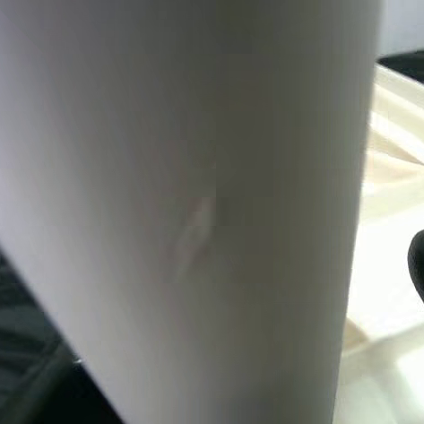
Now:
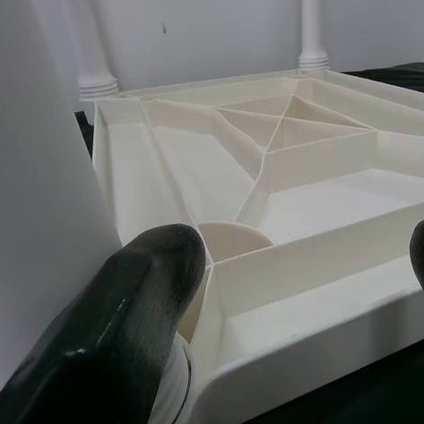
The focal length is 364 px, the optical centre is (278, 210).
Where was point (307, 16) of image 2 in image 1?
out of view
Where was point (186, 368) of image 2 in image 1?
out of view
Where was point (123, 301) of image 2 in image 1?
on the gripper
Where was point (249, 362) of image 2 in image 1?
out of view
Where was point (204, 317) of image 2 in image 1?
out of view
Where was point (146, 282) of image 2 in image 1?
on the gripper
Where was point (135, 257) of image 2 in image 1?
on the gripper
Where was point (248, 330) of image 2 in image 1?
out of view
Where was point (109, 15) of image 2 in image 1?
out of view
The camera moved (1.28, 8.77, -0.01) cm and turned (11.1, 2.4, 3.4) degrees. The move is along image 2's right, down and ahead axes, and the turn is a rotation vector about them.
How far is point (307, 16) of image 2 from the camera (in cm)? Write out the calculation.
Same point in image 1: out of view, so can't triangulate
Depth by eye ≈ 61.9 cm
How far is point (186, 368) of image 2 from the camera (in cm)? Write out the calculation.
Same point in image 1: out of view, so can't triangulate
Depth by eye ≈ 9.1 cm
